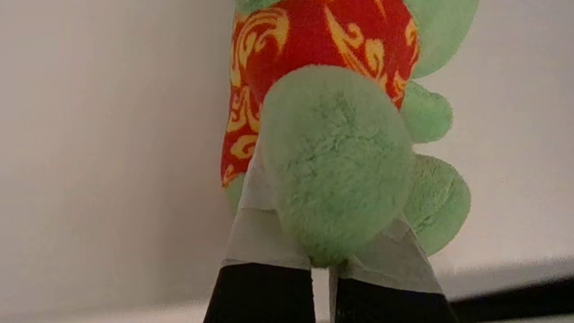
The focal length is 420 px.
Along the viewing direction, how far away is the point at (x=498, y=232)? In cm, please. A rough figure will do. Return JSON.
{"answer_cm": 21}
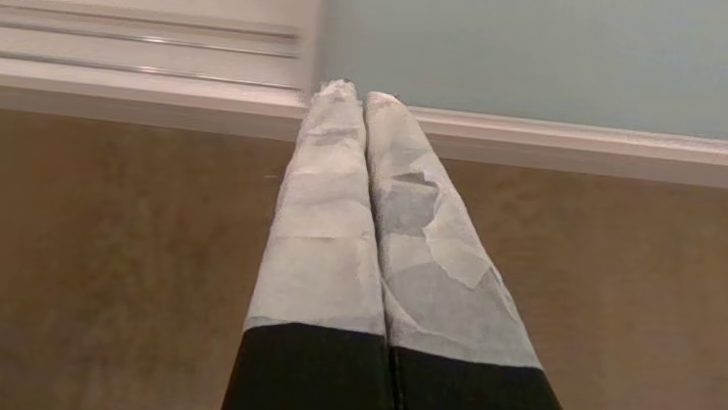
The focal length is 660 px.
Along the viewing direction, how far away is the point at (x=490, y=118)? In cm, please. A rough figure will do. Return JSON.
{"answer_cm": 72}
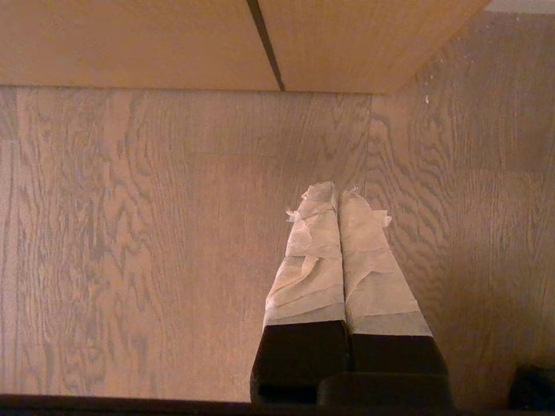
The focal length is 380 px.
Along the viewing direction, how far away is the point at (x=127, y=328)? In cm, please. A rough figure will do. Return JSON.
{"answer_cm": 61}
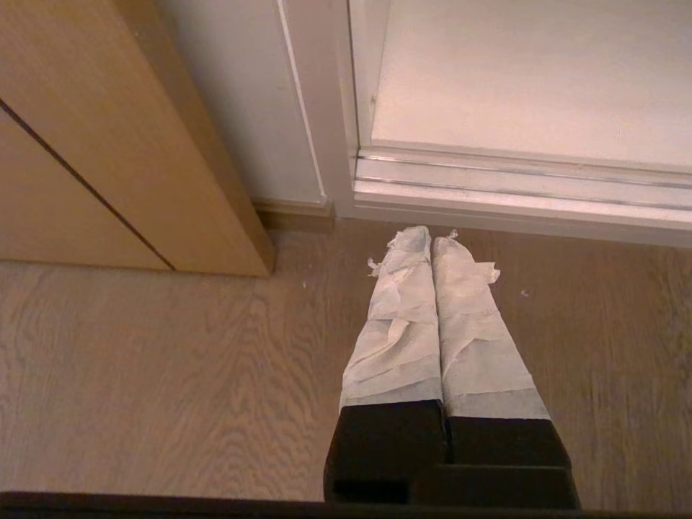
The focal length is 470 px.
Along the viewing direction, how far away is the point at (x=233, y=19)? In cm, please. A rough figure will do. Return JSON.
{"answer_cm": 46}
